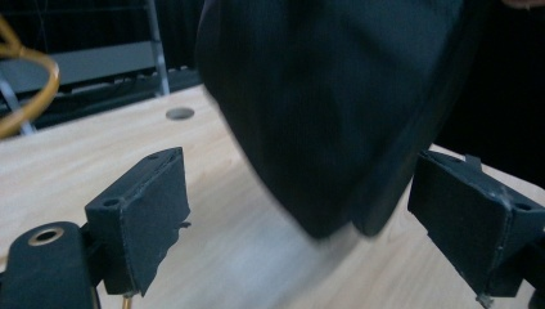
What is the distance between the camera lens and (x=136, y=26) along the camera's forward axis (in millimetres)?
1853

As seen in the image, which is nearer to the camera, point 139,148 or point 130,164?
point 130,164

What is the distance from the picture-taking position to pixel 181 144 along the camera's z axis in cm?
41.9

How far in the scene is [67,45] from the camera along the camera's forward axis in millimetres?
1641

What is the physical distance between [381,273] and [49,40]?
2.030 m

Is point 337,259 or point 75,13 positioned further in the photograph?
point 75,13

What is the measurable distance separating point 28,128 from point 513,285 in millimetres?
1859

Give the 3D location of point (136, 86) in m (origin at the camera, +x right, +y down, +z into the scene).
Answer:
(-0.985, -0.493, 2.014)

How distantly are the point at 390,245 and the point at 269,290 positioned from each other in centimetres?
13.6

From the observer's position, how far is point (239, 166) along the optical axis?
1.263 feet

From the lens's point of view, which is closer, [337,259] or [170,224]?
[170,224]

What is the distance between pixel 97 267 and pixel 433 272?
294 millimetres

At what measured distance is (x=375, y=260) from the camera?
0.273 meters

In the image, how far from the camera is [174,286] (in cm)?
24.1

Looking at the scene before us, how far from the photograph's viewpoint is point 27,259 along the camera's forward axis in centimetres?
5.4

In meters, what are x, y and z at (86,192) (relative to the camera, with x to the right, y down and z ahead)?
(-0.220, 0.044, 0.327)

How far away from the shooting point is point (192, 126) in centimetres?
46.4
